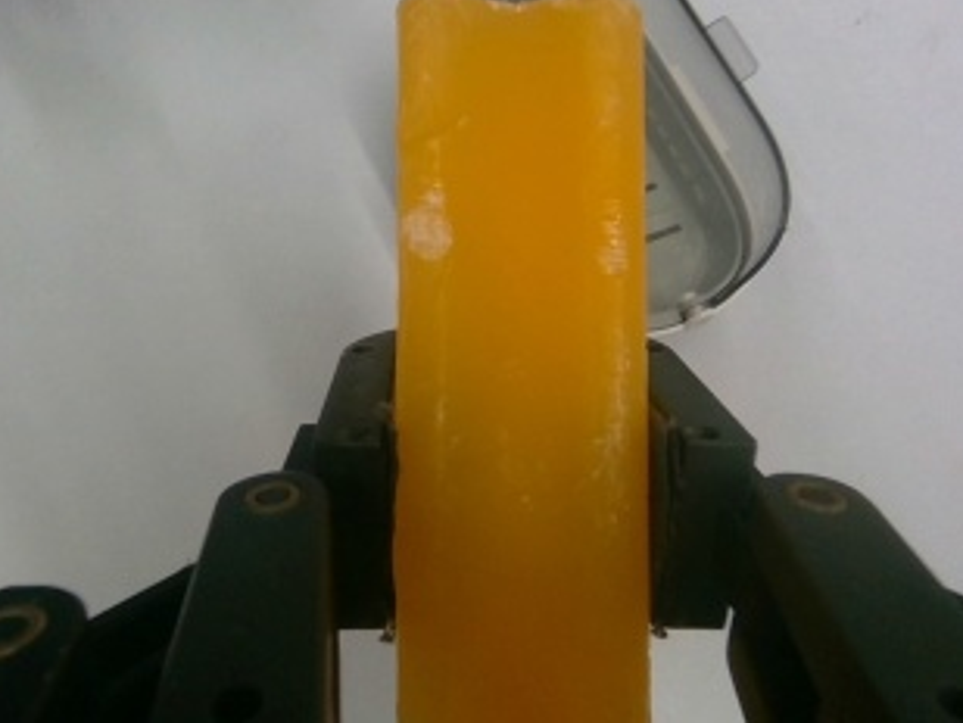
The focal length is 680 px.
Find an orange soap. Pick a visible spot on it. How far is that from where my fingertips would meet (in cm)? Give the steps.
Where the fingertips would meet: at (498, 388), depth ≈ 11.2 cm
Orange soap: at (522, 359), depth ≈ 7.8 cm
Forward = object depth − fingertip depth = 7.8 − 11.2 = -3.4 cm
Right of the fingertips ≈ 0.0 cm
Down from the fingertips ≈ -0.5 cm
Straight-line distance = √(forward² + right² + down²) = √((-3.4)² + 0.0² + (-0.5)²) = 3.4 cm
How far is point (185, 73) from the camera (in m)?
0.257
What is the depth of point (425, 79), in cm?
8.0
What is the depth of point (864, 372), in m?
0.241
